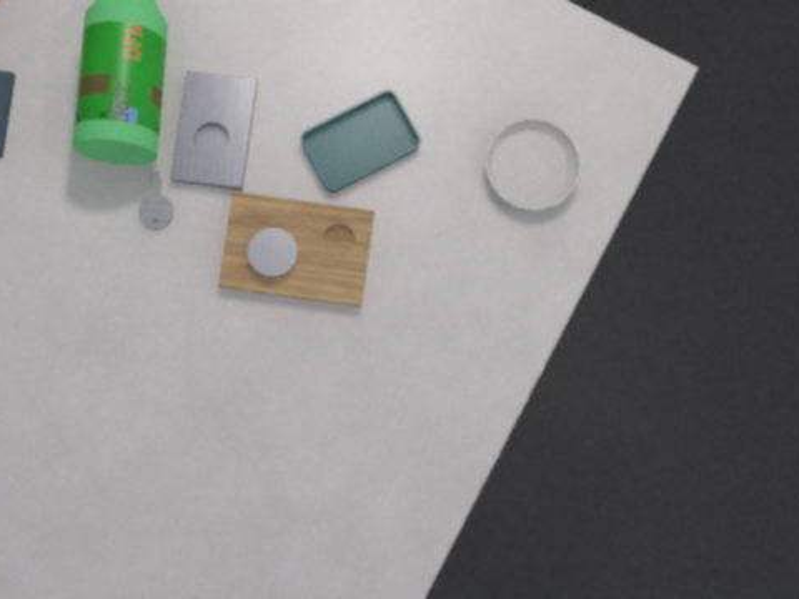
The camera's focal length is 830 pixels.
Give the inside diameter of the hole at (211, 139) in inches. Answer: 1.1 in.
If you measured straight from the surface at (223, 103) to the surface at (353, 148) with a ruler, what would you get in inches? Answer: 4.4 in.
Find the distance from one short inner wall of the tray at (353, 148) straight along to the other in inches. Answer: 3.2 in.
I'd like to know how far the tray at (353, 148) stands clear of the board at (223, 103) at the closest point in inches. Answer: 1.6 in.
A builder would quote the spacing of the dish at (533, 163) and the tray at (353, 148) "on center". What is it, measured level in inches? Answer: 5.4 in.
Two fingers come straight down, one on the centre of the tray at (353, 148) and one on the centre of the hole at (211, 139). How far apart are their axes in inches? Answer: 4.7 in.
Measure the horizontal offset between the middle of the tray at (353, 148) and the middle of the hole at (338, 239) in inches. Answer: 3.3 in.
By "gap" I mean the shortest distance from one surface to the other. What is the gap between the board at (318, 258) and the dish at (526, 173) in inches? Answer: 3.7 in.
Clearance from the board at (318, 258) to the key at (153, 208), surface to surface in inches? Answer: 1.8 in.
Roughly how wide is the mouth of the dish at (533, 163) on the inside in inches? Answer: 2.8 in.
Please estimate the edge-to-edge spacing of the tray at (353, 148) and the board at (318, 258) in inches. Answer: 0.5 in.
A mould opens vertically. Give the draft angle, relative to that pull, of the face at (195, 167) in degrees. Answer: 90°.
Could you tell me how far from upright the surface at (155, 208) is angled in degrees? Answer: 90°.
